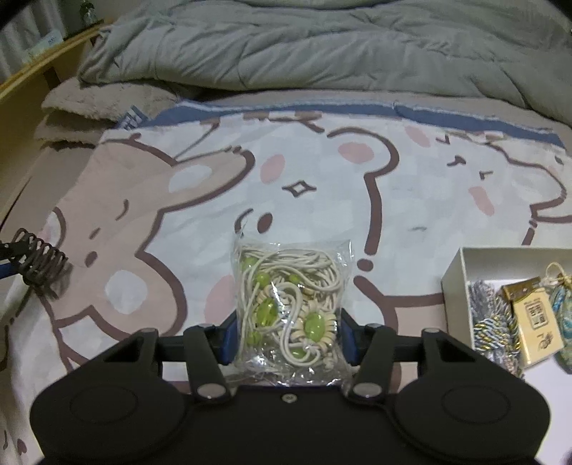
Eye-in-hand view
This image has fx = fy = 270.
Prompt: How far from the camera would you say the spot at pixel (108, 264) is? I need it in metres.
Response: Somewhere near 0.267 m.

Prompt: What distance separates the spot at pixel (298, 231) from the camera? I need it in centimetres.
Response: 25.6 cm from the camera.

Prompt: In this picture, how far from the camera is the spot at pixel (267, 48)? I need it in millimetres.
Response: I'd estimate 447 mm.

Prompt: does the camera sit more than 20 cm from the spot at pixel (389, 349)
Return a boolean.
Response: false

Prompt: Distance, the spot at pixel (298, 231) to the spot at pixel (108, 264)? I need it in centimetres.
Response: They're about 23.3 cm apart.

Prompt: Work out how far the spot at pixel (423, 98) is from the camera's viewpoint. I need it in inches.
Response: I'd say 16.8 in.

